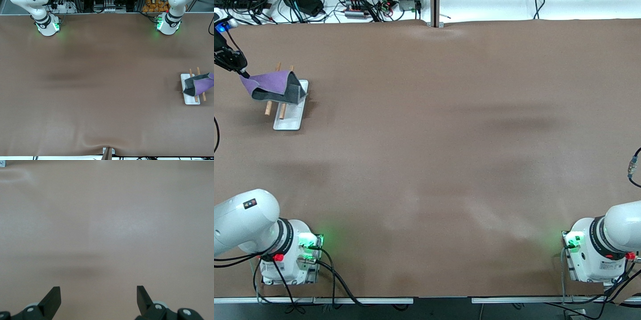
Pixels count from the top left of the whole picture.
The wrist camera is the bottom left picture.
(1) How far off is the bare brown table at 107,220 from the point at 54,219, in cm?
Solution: 25.3 centimeters.
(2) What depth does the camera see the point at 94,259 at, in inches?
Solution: 24.9 inches.
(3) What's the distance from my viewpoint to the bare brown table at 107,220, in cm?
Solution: 62.6 centimeters.
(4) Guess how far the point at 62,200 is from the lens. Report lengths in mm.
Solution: 623 millimeters.
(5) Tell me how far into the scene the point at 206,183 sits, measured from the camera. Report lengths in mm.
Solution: 625 millimeters.
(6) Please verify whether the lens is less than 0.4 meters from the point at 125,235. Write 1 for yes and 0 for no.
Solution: 0
